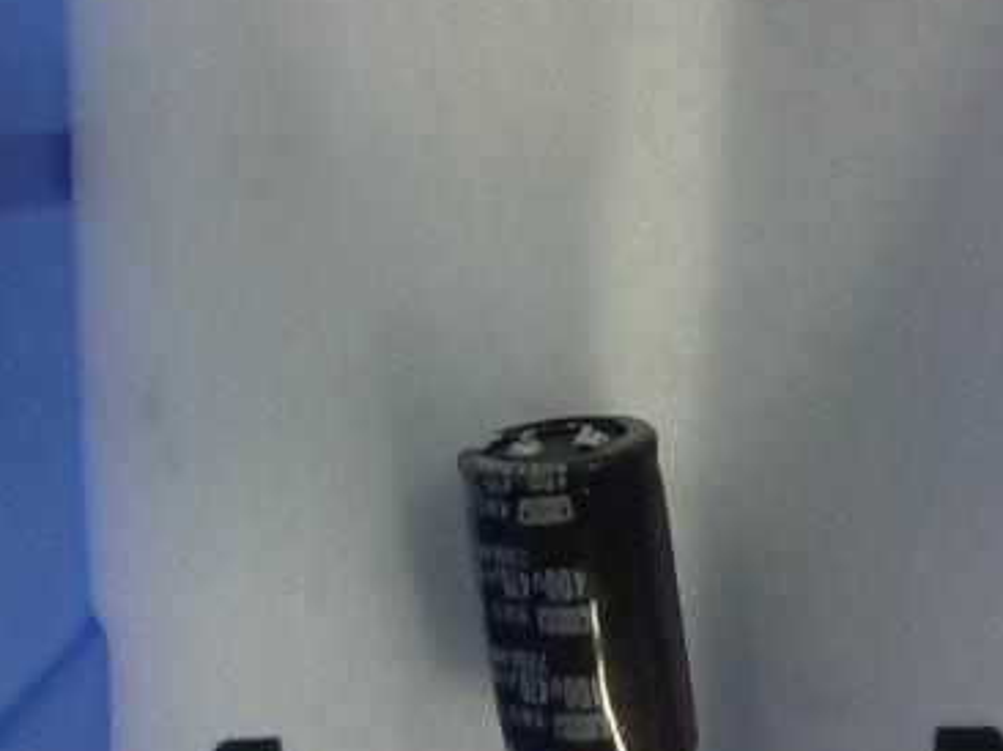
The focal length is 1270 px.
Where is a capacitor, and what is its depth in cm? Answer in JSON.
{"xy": [565, 494], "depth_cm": 18.3}
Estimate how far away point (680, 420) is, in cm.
21.0
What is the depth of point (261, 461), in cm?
21.5
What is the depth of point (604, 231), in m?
0.206
